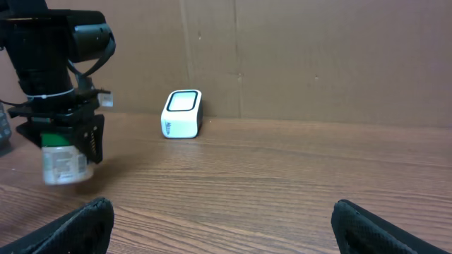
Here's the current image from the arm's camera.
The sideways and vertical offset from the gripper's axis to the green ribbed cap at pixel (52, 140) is 245 mm left and 81 mm down.
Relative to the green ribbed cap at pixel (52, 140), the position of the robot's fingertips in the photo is lower.
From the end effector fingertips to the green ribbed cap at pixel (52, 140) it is 334 mm.
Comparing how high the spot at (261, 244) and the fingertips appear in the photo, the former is lower.
